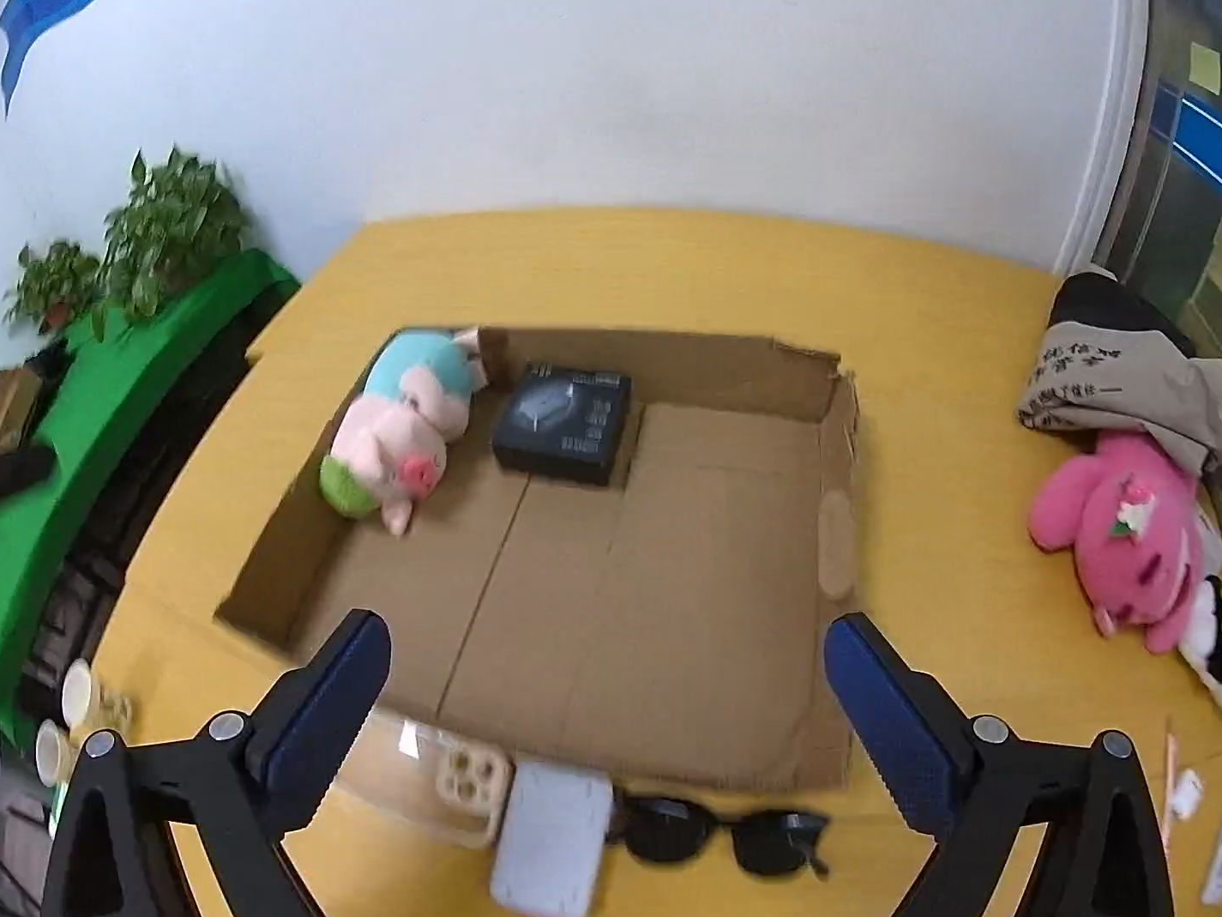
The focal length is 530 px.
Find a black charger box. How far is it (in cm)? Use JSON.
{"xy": [568, 427], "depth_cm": 44.9}
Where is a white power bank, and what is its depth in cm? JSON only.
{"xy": [555, 839], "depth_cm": 26.9}
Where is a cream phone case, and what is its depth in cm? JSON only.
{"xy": [469, 783], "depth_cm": 30.9}
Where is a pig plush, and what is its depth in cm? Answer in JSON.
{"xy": [400, 427], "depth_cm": 41.6}
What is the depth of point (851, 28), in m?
0.458
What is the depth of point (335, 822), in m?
0.289
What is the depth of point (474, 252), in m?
0.754
